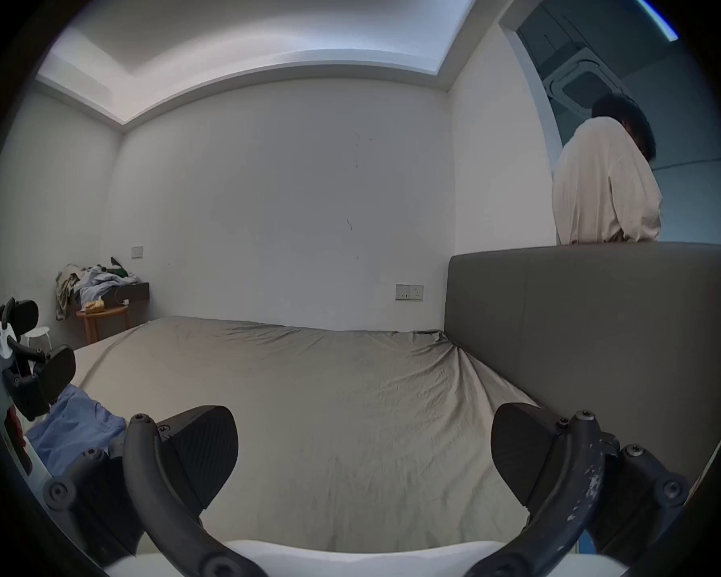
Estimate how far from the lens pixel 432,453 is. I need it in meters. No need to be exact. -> 0.40
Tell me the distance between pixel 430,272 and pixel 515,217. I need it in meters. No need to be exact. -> 0.67
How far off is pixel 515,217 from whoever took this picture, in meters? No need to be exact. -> 0.78
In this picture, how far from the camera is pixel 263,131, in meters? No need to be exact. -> 1.27
